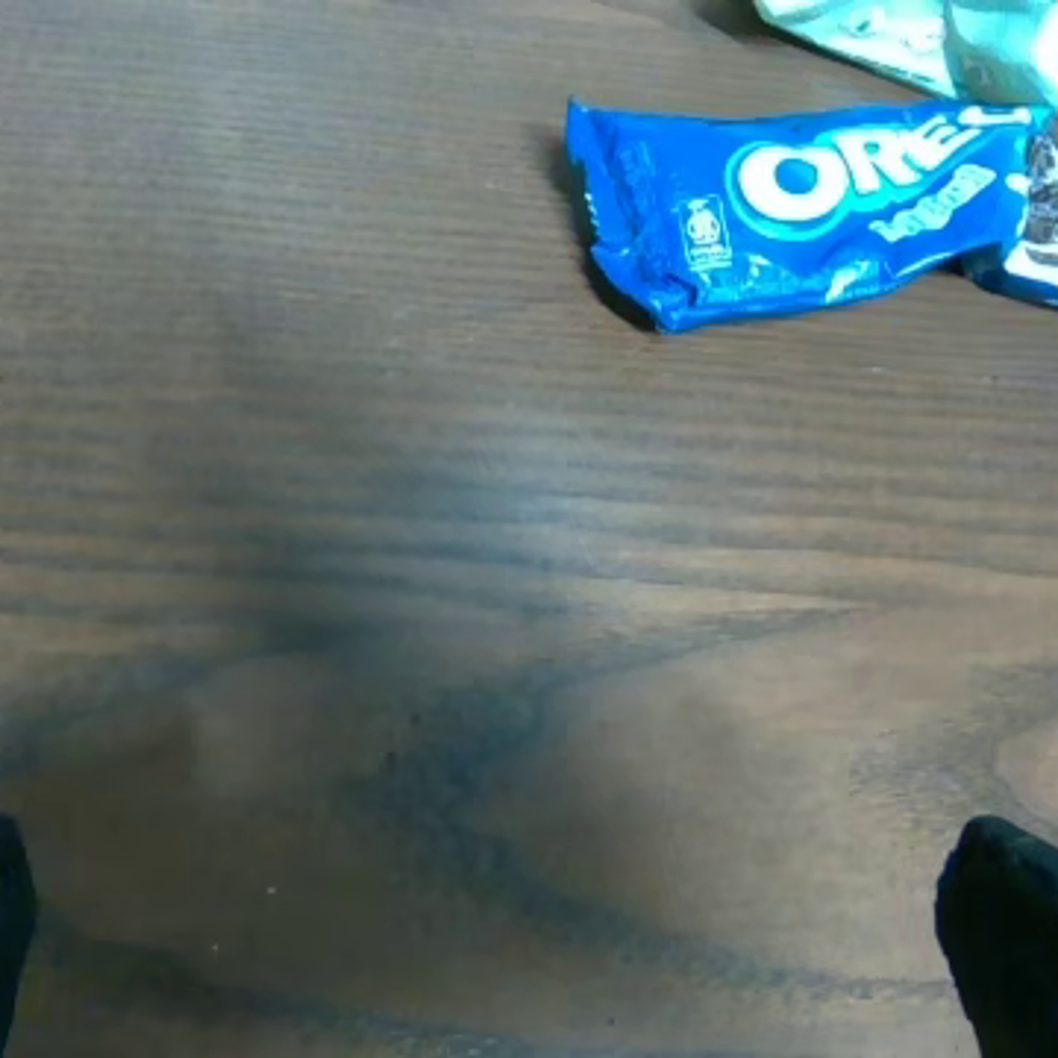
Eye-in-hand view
From where the picture was taken, the blue pack seen at x=771, y=216 is about 0.216m away.
In reality, the blue pack seen at x=771, y=216 is 0.048m wide.
The object referred to as the blue pack seen at x=771, y=216 is roughly 0.106m long.
